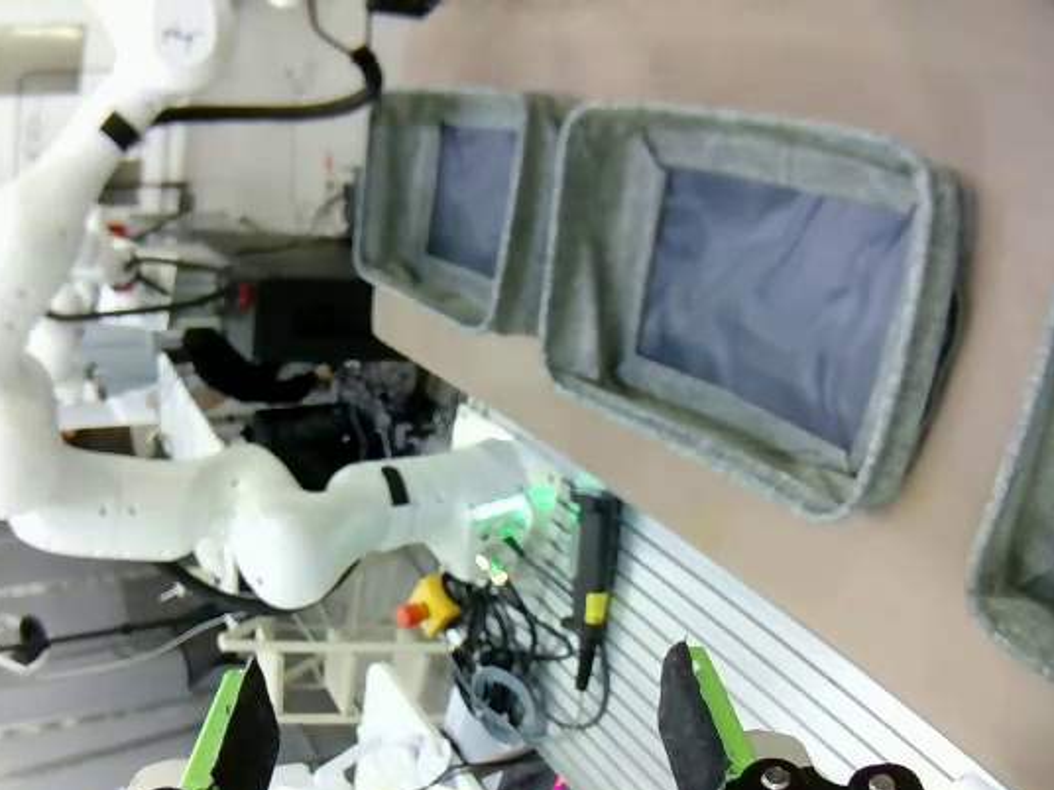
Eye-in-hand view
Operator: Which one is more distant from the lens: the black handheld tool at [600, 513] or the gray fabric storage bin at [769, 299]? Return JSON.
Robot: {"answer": "black handheld tool"}
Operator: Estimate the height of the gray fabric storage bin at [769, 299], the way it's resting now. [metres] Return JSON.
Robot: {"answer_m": 0.080}
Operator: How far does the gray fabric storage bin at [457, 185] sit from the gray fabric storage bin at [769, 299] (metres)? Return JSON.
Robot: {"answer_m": 0.421}
